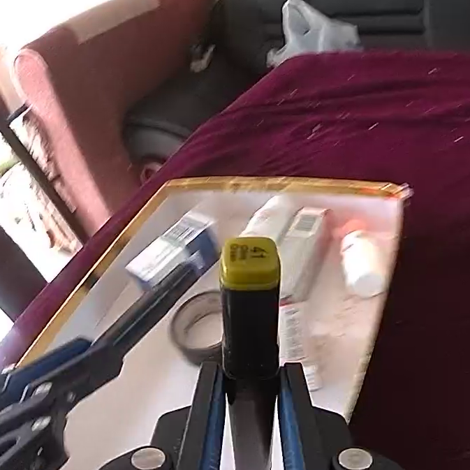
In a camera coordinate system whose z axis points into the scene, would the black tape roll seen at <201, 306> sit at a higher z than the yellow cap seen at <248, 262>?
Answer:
Yes.
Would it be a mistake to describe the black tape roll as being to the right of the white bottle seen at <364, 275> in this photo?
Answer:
Yes.
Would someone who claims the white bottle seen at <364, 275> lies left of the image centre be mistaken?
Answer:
Yes.
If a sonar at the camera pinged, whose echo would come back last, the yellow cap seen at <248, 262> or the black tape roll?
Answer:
The black tape roll.
